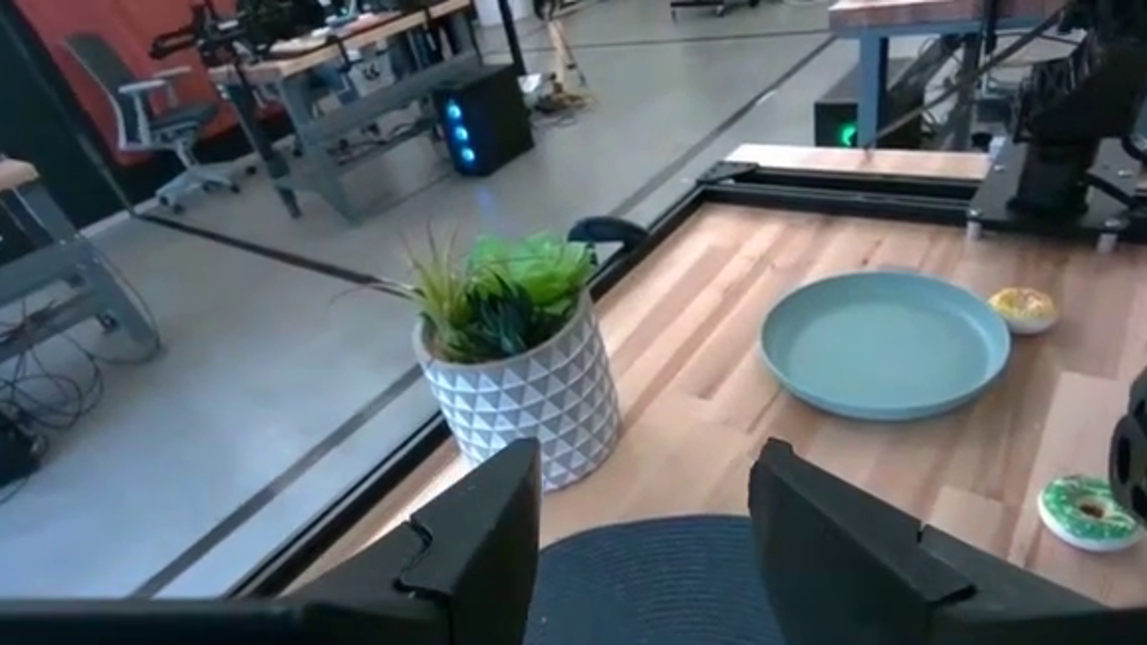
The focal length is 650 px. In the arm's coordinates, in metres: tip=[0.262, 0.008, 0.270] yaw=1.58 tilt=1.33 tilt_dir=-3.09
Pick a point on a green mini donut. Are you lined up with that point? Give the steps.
Green mini donut: at (1088, 518)
Spot straight below the gripper: below the image
Gap right in the image ≈ 0.240 m
Gap up in the image ≈ 0.177 m
Image right, in the arm's axes = (cos(yaw), sin(yaw)) = (cos(1.58), sin(1.58)) = (-0.009, 1.000)
Image up, in the arm's axes = (-sin(yaw), cos(yaw)) = (-1.000, -0.009)
Move = gap right × image right + gap up × image up = 0.240 × (-0.009, 1.000) + 0.177 × (-1.000, -0.009) = (-0.179, 0.238) m
Goal = tip + move = (0.262, 0.008) + (-0.179, 0.238) = (0.083, 0.246) m
Distance to move = √((-0.179)² + 0.238²) = 0.298 m
Lined up (within 0.02 m)? 0.298 ≥ 0.02, so no
